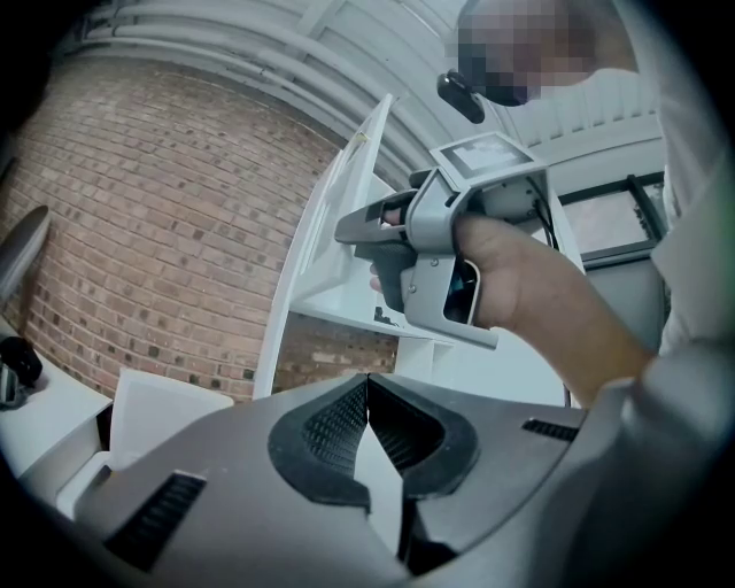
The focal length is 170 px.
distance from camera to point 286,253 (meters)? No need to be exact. 0.73 m.
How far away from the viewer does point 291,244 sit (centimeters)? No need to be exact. 74 cm.
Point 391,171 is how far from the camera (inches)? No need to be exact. 52 in.
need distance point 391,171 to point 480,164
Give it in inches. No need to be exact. 61 in.
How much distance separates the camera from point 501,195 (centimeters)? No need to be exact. 11 cm.
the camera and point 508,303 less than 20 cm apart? Yep.
